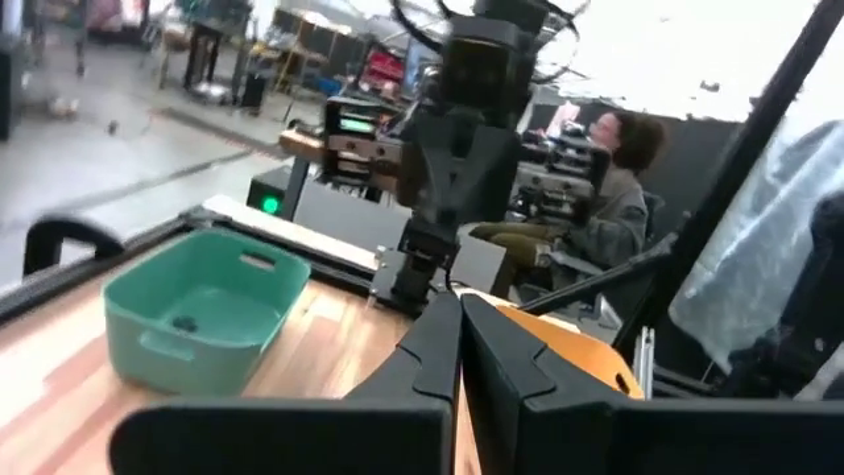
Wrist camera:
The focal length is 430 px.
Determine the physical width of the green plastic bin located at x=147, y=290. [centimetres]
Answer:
17.7 cm
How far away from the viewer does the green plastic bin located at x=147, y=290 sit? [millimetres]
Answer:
429 mm
